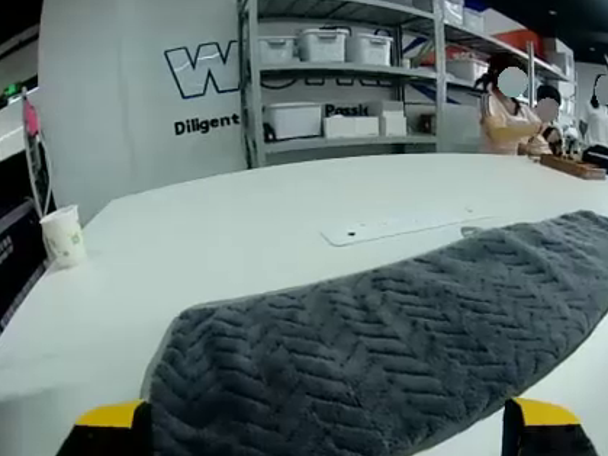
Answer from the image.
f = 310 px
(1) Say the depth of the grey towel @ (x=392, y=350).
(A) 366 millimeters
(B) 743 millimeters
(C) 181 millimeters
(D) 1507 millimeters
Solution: C
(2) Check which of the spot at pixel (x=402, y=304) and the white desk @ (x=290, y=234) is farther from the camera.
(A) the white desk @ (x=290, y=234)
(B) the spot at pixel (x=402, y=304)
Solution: A
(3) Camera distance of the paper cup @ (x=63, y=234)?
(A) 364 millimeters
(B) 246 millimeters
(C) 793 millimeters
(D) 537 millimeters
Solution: A
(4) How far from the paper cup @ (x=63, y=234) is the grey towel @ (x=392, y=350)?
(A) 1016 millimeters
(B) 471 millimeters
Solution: B
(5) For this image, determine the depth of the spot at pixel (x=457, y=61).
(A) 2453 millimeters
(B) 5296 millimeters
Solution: A
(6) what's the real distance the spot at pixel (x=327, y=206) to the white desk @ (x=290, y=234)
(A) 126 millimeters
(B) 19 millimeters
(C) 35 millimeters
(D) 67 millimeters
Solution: A
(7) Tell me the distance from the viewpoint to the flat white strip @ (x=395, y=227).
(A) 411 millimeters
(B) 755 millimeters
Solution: A
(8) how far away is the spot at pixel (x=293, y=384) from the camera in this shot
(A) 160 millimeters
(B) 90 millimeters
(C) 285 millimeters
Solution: A
